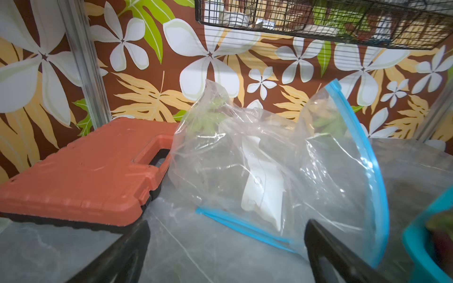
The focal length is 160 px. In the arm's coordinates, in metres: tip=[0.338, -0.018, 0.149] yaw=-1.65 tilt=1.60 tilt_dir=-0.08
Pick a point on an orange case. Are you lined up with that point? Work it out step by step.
Orange case: pixel (92, 183)
Where the gripper would land if lowered vertically: below the image
Offset right in the image ≈ -0.186 m
Offset up in the image ≈ 0.117 m
Image right, in the arm's axes = (cos(yaw), sin(yaw)) = (cos(-1.65), sin(-1.65)) = (-0.079, -0.997)
Image up, in the arm's axes = (-sin(yaw), cos(yaw)) = (0.997, -0.079)
Move = offset right × image right + offset up × image up = -0.186 × (-0.079, -0.997) + 0.117 × (0.997, -0.079) = (0.131, 0.176) m
Target = tip + move = (0.338, -0.018) + (0.131, 0.176) = (0.469, 0.158) m
Distance to move = √(0.131² + 0.176²) = 0.219 m
Lined up (within 0.02 m)? 0.219 ≥ 0.02, so no
